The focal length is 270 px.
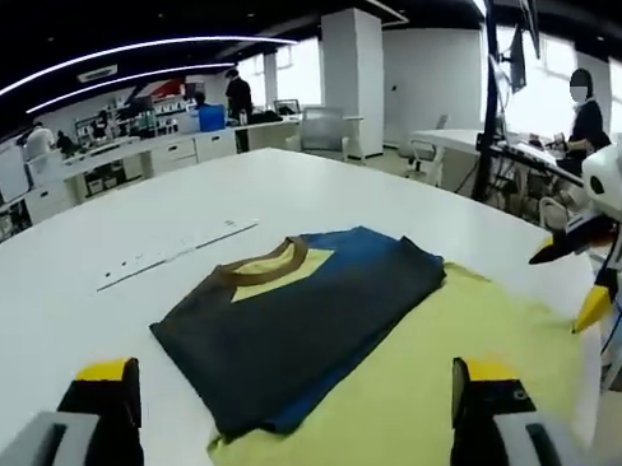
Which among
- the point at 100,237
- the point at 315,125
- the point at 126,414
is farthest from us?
the point at 315,125

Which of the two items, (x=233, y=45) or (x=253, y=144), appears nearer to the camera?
(x=253, y=144)

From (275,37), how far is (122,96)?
3.72m

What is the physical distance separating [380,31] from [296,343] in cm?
507.5

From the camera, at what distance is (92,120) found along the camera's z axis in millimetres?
3941

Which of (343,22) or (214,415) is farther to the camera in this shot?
(343,22)

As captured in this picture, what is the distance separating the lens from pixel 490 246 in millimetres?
382

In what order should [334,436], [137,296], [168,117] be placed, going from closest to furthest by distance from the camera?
[334,436] → [137,296] → [168,117]

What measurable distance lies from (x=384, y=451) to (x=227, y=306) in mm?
213

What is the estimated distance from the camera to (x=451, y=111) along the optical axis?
3.75 meters

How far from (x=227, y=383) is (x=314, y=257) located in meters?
0.21

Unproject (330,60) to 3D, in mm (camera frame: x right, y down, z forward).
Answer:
(375, -2892, 3830)

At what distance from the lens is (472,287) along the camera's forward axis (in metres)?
0.29

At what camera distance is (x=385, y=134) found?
4810 millimetres

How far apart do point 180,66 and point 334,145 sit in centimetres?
510.4

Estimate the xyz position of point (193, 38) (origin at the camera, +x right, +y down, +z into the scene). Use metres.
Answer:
(-2.094, -3.685, 3.687)

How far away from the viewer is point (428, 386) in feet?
0.60

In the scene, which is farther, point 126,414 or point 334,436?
point 334,436

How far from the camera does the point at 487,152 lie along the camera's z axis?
69.1 centimetres

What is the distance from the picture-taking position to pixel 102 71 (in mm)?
3507

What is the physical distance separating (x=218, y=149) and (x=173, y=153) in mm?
426

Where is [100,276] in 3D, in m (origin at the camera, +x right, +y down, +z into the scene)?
(-0.331, 0.065, 0.324)

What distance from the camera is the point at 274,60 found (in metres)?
5.36
